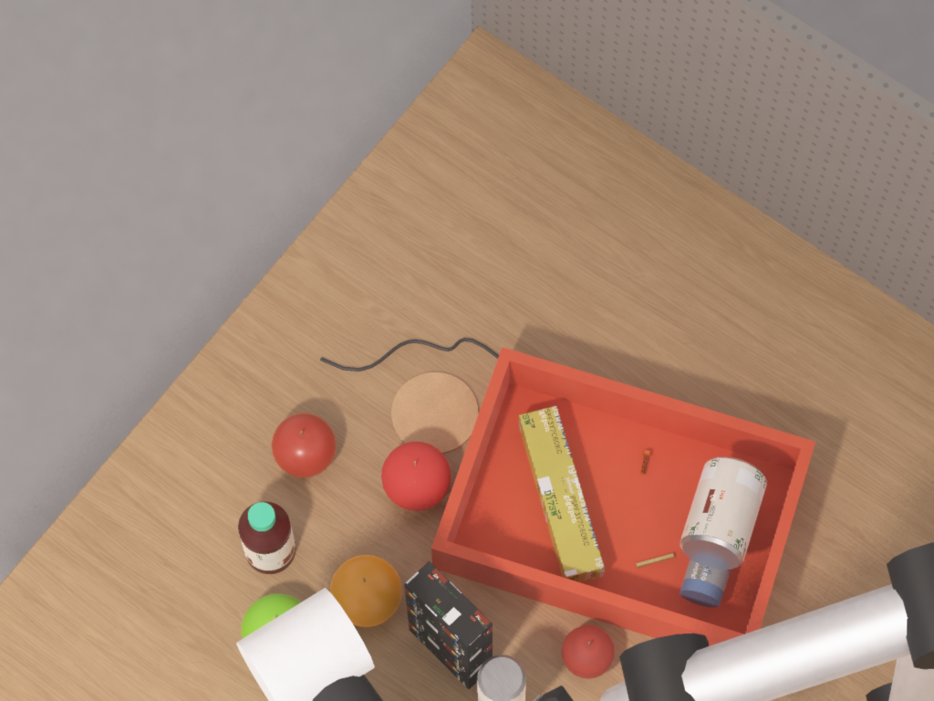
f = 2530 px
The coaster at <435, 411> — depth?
From the lens, the coaster at <435, 411> is about 3.02 m away.
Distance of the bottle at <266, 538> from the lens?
Along the camera's viewing axis, the bottle at <266, 538> is 2.85 m out.
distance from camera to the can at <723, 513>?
Looking through the camera, the can at <723, 513> is about 2.83 m away.
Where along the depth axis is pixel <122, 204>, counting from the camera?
The depth at pixel <122, 204> is 4.13 m.
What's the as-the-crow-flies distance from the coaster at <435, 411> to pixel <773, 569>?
Measured in 3D, the distance from the coaster at <435, 411> to pixel <773, 569> is 0.45 m.
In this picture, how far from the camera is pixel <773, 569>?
Pixel <773, 569> has a depth from the camera of 2.86 m.
